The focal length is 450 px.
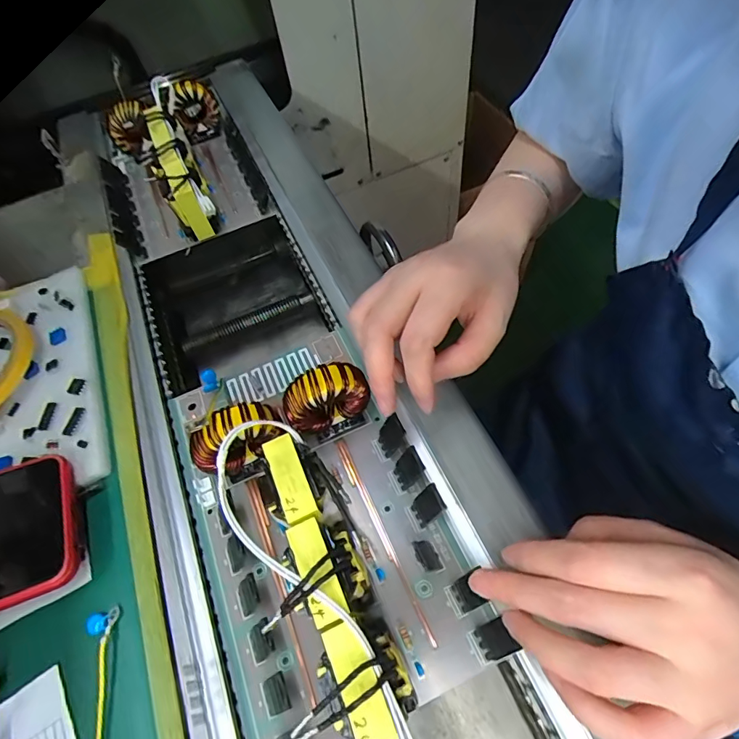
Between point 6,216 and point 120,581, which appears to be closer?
point 120,581

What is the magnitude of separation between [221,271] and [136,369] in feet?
0.591

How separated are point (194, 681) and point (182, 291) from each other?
35.3 cm

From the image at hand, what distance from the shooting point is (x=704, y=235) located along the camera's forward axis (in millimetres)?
206

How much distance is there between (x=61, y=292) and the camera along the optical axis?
34.6cm

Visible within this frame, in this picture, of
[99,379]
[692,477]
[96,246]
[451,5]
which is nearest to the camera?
[692,477]

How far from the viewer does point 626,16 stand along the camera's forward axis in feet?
0.750

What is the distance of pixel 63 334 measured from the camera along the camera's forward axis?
0.326 metres

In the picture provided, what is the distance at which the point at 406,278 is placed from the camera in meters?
0.235

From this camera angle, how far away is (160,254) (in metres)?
0.390

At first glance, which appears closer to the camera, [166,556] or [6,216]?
[166,556]

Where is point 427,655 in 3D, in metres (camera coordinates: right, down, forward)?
(0.029, 0.142, 0.226)

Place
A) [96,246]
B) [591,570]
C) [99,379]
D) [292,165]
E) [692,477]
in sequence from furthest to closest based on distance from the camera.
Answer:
[292,165], [96,246], [99,379], [692,477], [591,570]

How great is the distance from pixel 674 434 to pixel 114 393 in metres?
0.335

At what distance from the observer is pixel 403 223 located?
2.898 feet

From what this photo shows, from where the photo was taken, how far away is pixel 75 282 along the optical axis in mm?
353

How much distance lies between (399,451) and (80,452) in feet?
0.639

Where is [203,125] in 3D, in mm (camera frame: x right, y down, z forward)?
(-168, -246, 458)

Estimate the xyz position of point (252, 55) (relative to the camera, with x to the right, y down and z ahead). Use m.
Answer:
(-0.226, -0.606, 0.874)

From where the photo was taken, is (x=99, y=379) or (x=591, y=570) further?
(x=99, y=379)

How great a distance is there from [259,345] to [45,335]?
0.590 feet

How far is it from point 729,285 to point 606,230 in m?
0.206

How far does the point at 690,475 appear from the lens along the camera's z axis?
9.59 inches
